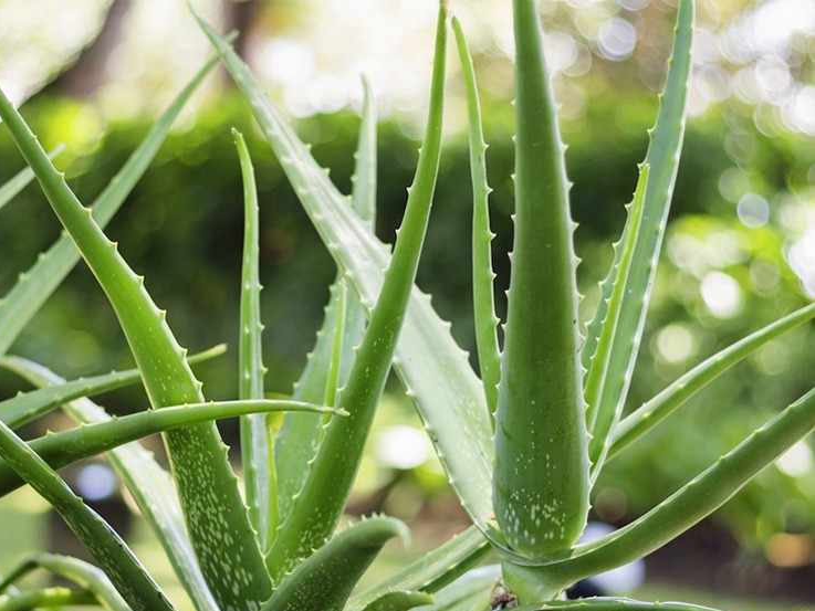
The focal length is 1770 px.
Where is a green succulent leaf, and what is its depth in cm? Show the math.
Pixel: (419, 333)
Edge pixels: (198, 19), (494, 536)
Size in pixels = sqrt((494 - 198)^2 + (536 - 19)^2) = 596 px
Real size ≈ 44.8 cm
Distance = focal length * real size / size in pixels = 1770 * 44.8 / 596 = 133.0 cm
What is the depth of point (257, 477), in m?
1.40
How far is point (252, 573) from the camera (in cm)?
126.5
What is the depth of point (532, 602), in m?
1.23
